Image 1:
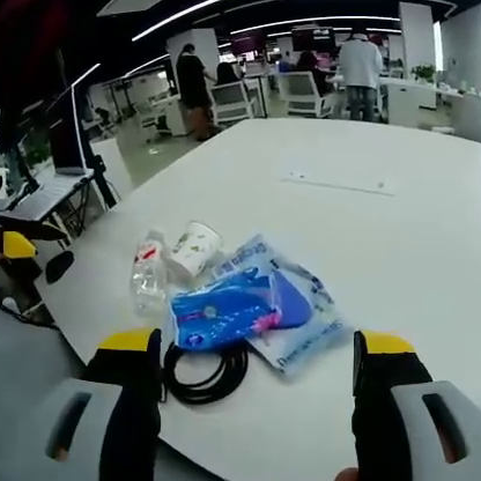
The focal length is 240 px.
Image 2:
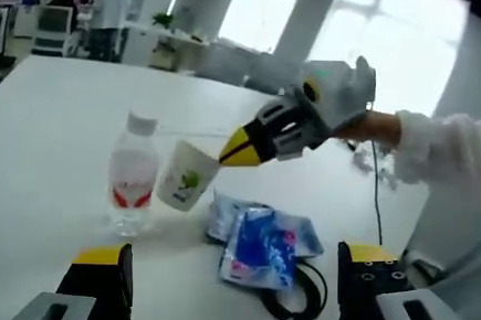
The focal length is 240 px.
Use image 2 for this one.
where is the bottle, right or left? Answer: Left.
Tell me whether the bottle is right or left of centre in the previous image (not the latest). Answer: Left.
